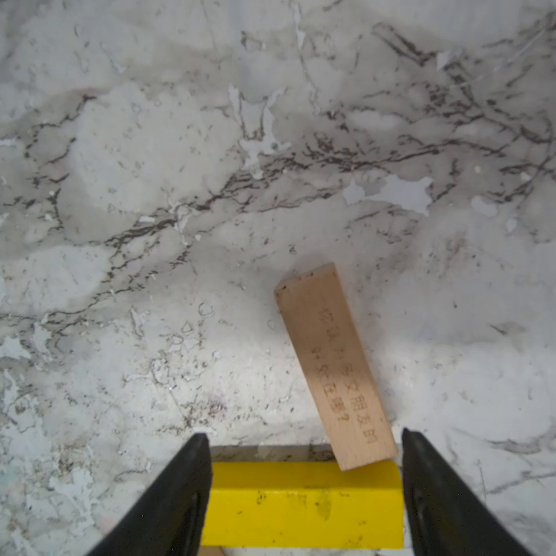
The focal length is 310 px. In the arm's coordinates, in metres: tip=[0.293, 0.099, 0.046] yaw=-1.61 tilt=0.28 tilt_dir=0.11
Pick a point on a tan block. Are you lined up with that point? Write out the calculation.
Tan block: pixel (338, 366)
Spot straight below the gripper: (304, 382)
Gap right in the picture ≈ 0.013 m
Gap up in the picture ≈ 0.015 m
Picture right, in the arm's axes = (cos(yaw), sin(yaw)) = (cos(-1.61), sin(-1.61)) = (-0.039, -0.999)
Picture up, in the arm's axes = (-sin(yaw), cos(yaw)) = (0.999, -0.039)
Move = gap right * picture right + gap up * picture up = 0.013 * (-0.039, -0.999) + 0.015 * (0.999, -0.039) = (0.014, -0.014) m
Target = tip + move = (0.293, 0.099) + (0.014, -0.014) = (0.307, 0.085) m
Distance to move = sqrt(0.014^2 + (-0.014)^2) = 0.01980 m
Lined up (within 0.02 m)? 0.01980 < 0.02, so yes
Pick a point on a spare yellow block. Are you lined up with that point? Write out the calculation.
Spare yellow block: pixel (303, 506)
Spot straight below the gripper: (304, 382)
Gap right in the picture ≈ 0.001 m
Gap up in the picture ≈ -0.046 m
Picture right, in the arm's axes = (cos(yaw), sin(yaw)) = (cos(-1.61), sin(-1.61)) = (-0.039, -0.999)
Picture up, in the arm's axes = (-sin(yaw), cos(yaw)) = (0.999, -0.039)
Move = gap right * picture right + gap up * picture up = 0.001 * (-0.039, -0.999) + (-0.046) * (0.999, -0.039) = (-0.046, 0.001) m
Target = tip + move = (0.293, 0.099) + (-0.046, 0.001) = (0.247, 0.100) m
Distance to move = sqrt((-0.046)^2 + 0.001^2) = 0.046 m
Lined up (within 0.02 m)? 0.046 >= 0.02, so no
